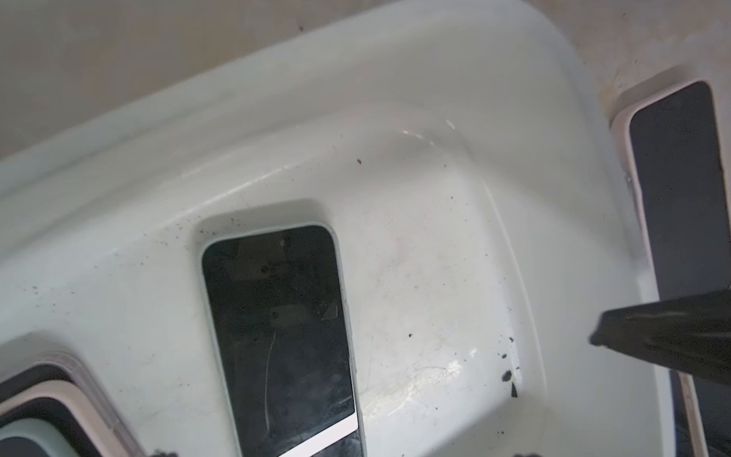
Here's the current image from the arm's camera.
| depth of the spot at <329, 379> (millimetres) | 203 |
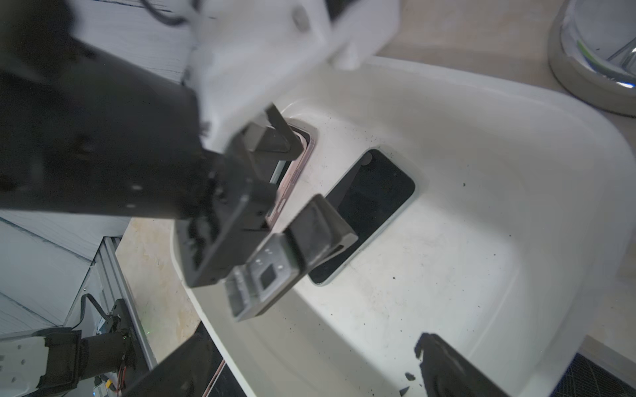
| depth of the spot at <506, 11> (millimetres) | 216 |
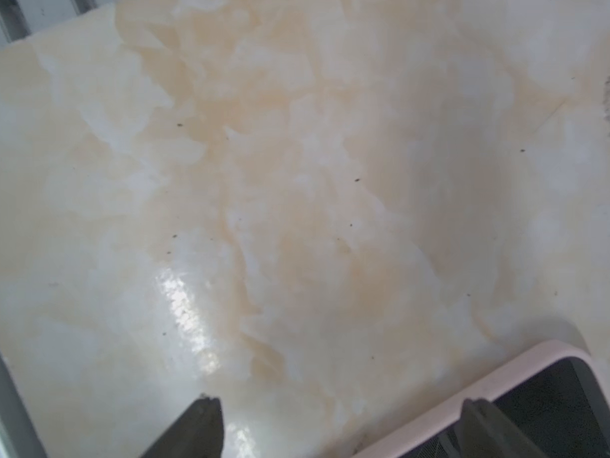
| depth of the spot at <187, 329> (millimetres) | 130 |
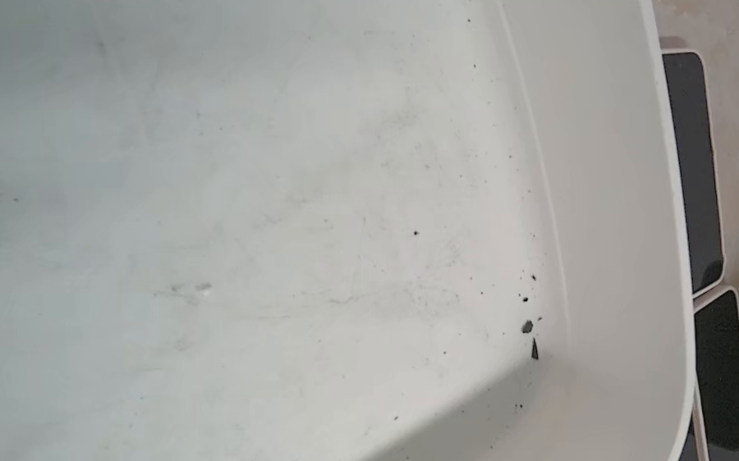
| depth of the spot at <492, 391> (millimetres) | 265 |
